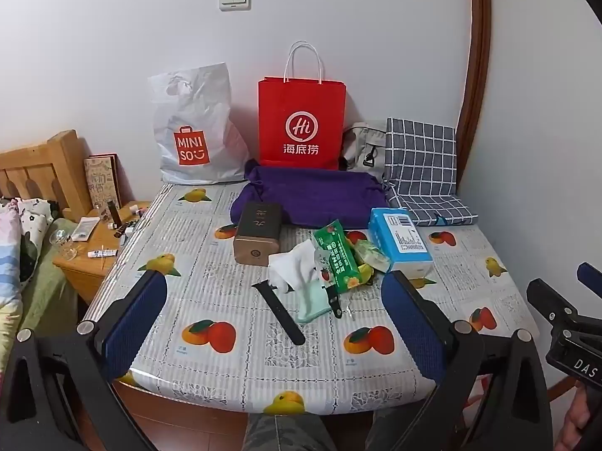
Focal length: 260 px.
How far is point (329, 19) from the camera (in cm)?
60.1
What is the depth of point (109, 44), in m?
0.617
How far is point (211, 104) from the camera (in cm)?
56.3
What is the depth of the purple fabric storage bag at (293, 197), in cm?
64.0
